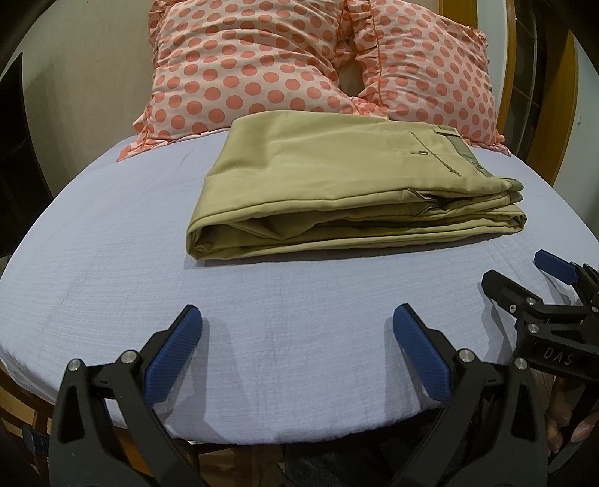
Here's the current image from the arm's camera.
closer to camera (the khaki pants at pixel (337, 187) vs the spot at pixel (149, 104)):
khaki pants at pixel (337, 187)
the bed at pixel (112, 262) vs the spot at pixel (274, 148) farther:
spot at pixel (274, 148)
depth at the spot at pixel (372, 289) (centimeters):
13
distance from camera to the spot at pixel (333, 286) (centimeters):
13
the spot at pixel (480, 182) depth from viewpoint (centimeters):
15
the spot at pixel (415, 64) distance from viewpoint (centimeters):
32
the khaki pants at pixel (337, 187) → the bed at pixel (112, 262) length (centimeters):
18
